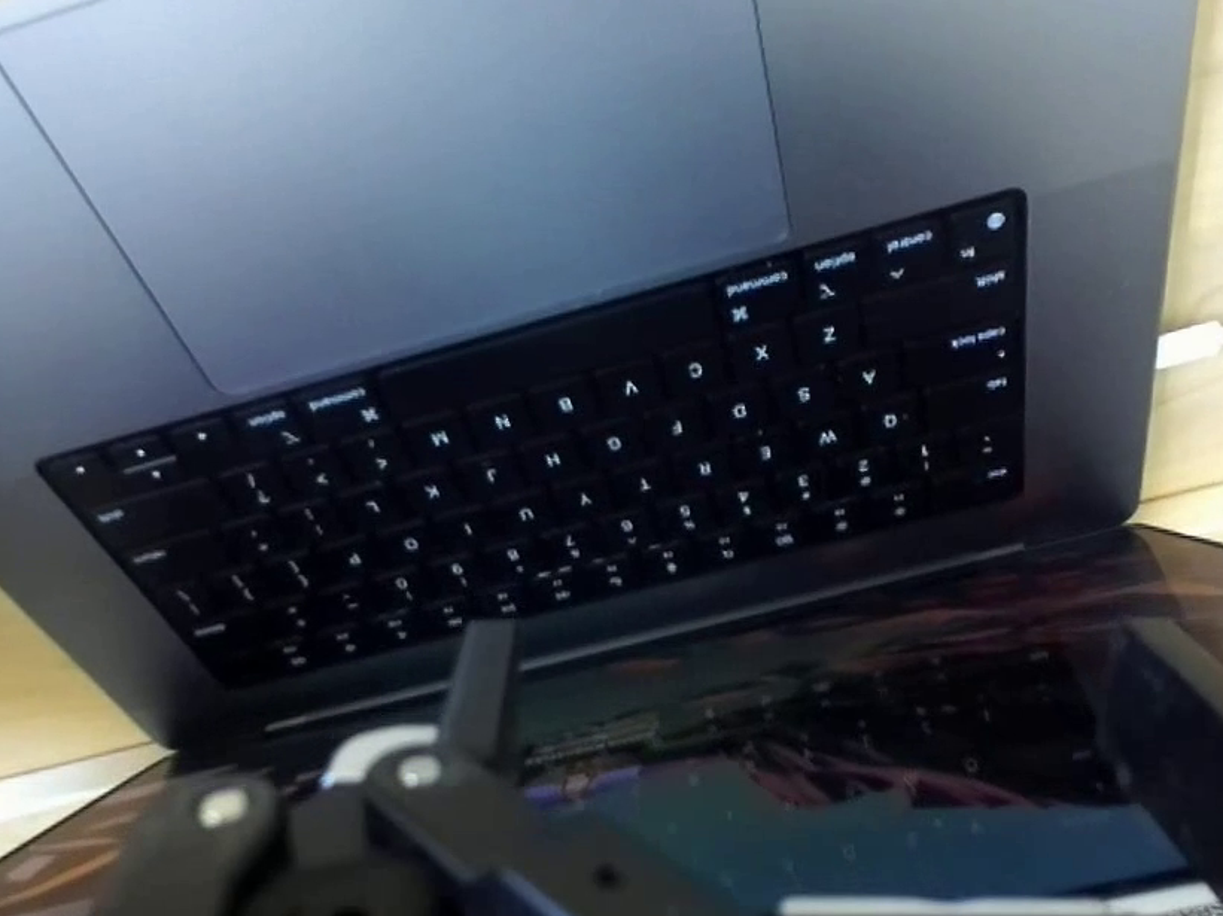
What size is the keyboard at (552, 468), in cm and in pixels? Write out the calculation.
Real size ≈ 28.0 cm
Edges: (136, 582), (1023, 340)
Size in pixels = sqrt((1023 - 136)^2 + (582 - 340)^2) = 919 px
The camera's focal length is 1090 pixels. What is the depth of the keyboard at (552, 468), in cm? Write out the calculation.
Distance from the camera = focal length * real size / size in pixels = 1090 * 28.0 / 919 = 33.2 cm
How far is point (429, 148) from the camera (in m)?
0.262
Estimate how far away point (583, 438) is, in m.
0.326
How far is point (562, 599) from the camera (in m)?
0.370
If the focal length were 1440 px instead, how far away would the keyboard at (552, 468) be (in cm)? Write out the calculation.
Distance from the camera = focal length * real size / size in pixels = 1440 * 28.0 / 919 = 43.9 cm
